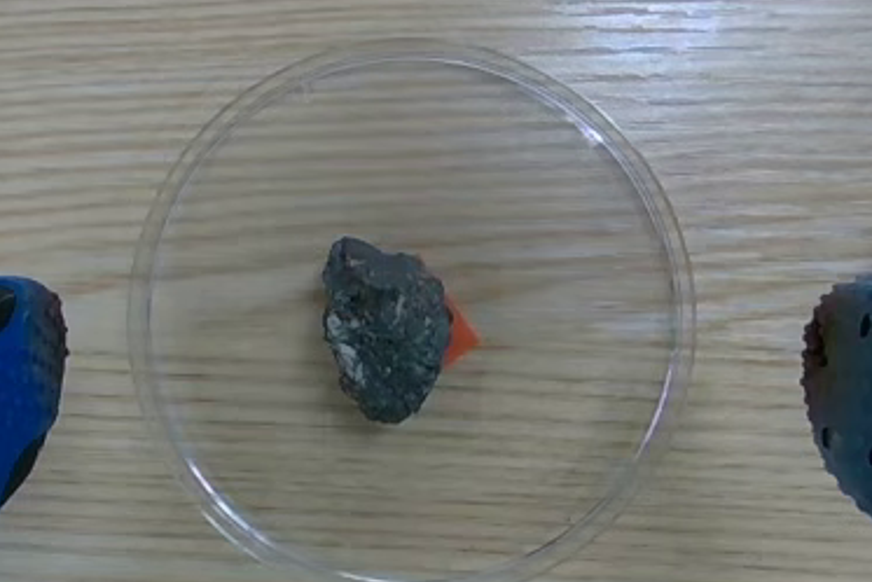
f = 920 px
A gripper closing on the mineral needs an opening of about 20 millimeters.
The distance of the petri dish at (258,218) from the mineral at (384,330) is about 33 millimeters.
